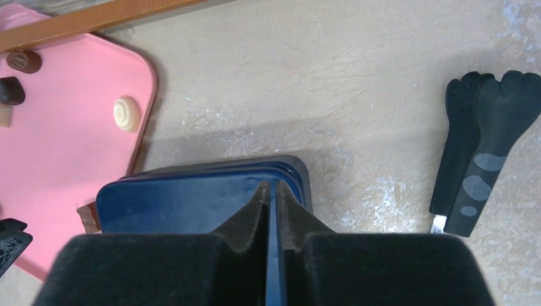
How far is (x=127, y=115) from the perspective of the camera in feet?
0.949

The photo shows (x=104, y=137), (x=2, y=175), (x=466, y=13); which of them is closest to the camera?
(x=466, y=13)

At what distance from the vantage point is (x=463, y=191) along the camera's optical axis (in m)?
0.204

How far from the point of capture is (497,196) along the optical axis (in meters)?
0.239

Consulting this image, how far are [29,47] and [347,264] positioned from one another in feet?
1.361

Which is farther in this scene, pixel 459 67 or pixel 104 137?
pixel 104 137

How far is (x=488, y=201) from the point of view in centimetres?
24.1

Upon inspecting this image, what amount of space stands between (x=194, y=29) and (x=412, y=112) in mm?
227

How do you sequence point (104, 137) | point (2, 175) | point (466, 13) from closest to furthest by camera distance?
point (466, 13) → point (104, 137) → point (2, 175)

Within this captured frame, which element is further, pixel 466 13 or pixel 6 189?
pixel 6 189

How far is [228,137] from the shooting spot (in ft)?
0.935

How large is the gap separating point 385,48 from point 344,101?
0.057 meters

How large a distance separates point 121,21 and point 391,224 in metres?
0.334

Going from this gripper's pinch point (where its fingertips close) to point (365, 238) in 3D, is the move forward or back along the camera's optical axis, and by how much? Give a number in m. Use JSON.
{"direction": "back", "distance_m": 0.115}

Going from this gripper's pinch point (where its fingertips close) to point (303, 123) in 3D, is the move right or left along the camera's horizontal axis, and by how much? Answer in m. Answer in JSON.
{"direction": "right", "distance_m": 0.028}

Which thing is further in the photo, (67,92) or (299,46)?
(67,92)

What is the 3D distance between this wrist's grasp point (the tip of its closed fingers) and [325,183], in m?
0.130

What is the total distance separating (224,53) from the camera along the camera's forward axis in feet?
0.906

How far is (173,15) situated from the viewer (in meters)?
0.283

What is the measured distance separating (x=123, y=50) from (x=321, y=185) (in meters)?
0.249

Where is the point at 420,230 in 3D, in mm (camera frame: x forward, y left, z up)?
(256, -135, -68)

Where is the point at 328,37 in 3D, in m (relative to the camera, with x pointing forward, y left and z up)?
(0.255, -0.048, 0.111)

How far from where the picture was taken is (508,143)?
0.189m

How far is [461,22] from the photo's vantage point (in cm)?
23.1

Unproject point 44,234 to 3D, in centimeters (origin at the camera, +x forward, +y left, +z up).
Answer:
(34.6, 29.2, -9.8)

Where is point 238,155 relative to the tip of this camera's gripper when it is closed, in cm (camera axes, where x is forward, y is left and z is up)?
(13.5, 3.7, 1.8)

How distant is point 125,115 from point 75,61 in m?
0.098
